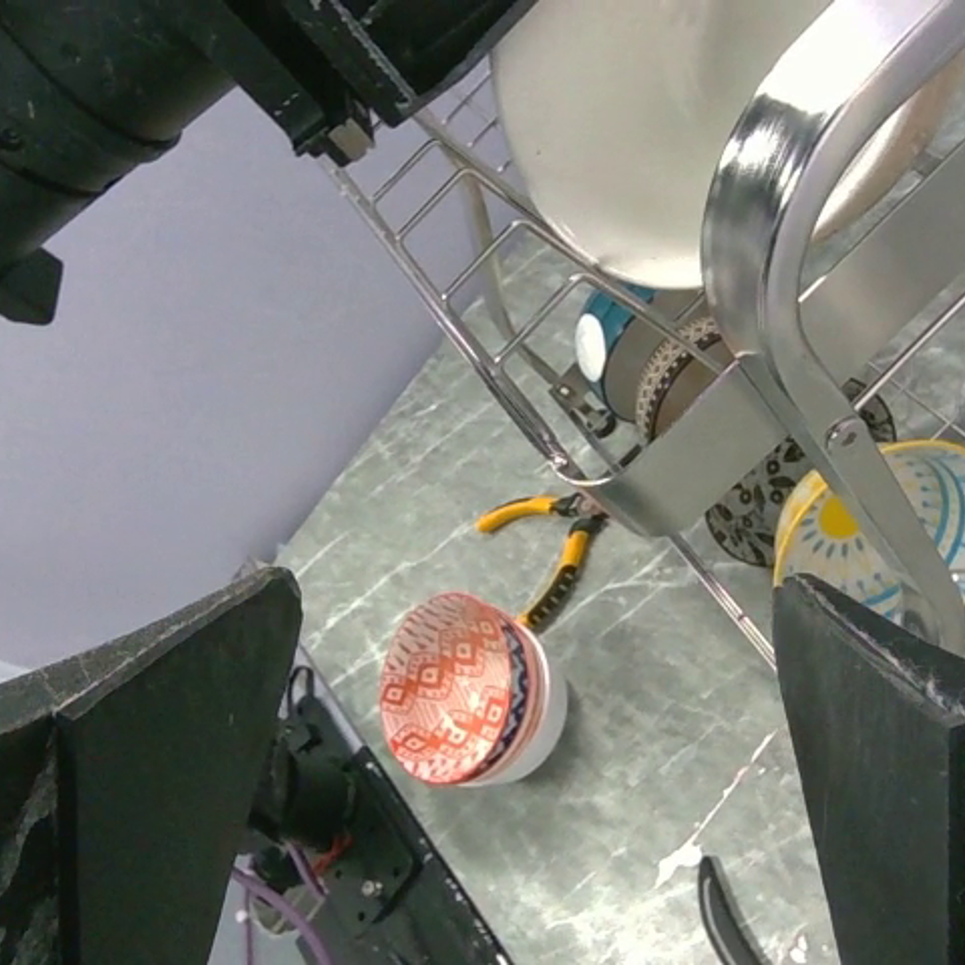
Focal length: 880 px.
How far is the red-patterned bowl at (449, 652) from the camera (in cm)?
54.9
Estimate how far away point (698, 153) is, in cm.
21.9
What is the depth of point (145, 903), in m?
0.10
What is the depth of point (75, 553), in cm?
76.8
